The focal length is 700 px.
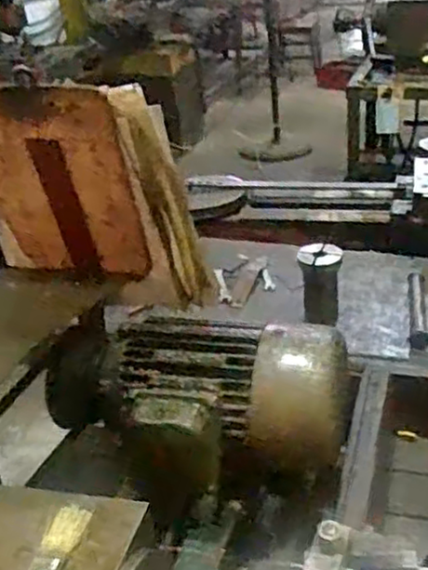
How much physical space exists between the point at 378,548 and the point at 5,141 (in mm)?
645

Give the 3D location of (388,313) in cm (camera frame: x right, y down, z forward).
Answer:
(27.2, 4.5, 106.7)

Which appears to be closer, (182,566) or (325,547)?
(325,547)

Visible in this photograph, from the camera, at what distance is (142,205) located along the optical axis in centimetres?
89.1

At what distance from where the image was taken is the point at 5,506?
0.541m

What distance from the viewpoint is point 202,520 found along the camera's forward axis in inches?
31.89

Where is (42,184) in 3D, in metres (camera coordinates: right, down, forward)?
(-0.220, -0.129, 0.918)

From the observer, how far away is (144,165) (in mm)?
851

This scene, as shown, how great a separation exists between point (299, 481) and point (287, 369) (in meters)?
0.269

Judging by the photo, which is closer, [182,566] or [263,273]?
[182,566]

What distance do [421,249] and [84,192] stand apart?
0.618 m

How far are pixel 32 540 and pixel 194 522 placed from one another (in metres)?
0.312

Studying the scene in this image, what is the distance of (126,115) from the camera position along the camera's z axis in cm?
81.3

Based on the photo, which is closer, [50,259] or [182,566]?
[182,566]

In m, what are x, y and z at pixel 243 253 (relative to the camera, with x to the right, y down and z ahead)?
(0.055, -0.058, 1.280)

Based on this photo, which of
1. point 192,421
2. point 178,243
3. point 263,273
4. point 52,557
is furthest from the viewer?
point 263,273

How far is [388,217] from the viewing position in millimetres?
1352

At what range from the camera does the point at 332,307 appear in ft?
3.416

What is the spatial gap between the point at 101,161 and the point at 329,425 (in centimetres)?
41.6

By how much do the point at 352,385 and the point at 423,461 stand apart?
136 millimetres

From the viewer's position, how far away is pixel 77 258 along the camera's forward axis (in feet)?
3.259

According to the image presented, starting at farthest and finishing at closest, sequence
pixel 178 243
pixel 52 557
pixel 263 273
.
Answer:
pixel 263 273, pixel 178 243, pixel 52 557

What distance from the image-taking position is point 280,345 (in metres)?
0.762
